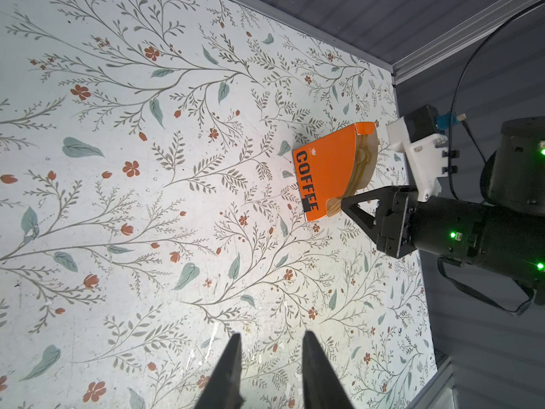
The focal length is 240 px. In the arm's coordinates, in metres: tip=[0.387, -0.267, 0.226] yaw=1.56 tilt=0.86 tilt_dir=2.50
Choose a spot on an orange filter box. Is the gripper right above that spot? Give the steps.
Orange filter box: at (325, 159)
Where the gripper would land: (157, 291)
Offset right in the image ~ 0.195 m
Offset up in the image ~ 0.162 m
Image right, in the arm's axes = (cos(yaw), sin(yaw)) = (cos(1.56), sin(1.56)) = (0.011, 1.000)
Image up, in the arm's axes = (-sin(yaw), cos(yaw)) = (-1.000, 0.011)
Move = offset right * image right + offset up * image up = 0.195 * (0.011, 1.000) + 0.162 * (-1.000, 0.011) = (-0.160, 0.197) m
Target = tip + move = (0.387, -0.267) + (-0.160, 0.197) = (0.227, -0.070) m
Length of the move = sqrt((-0.160)**2 + 0.197**2) = 0.254 m
Lined up (within 0.02 m)? 0.254 >= 0.02, so no
